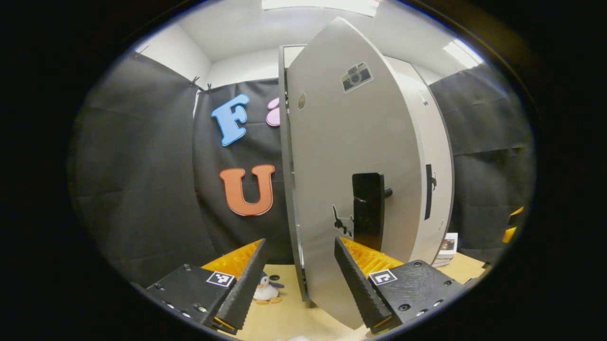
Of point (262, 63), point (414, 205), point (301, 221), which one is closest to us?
point (414, 205)

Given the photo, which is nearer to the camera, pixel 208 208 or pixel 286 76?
pixel 286 76

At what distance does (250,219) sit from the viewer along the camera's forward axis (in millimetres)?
863

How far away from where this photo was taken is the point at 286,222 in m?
0.894

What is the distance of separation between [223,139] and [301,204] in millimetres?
769

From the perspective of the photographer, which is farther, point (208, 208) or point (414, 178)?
point (208, 208)

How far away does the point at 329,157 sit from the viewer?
215mm

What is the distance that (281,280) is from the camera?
2.064ft

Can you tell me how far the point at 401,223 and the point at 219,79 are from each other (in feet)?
4.930

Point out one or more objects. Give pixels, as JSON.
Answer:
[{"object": "penguin plush", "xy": [265, 291]}]

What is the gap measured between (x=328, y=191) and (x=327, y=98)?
159 millimetres

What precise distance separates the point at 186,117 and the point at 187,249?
2.775 ft

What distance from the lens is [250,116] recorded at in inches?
33.22

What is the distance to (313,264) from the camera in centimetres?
29.1

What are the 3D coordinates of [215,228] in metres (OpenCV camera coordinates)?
(-0.578, 0.414, 0.827)

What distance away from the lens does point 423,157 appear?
0.095 m

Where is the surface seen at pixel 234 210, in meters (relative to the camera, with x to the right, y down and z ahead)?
(-0.423, 0.267, 0.849)

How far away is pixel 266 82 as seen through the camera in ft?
2.782
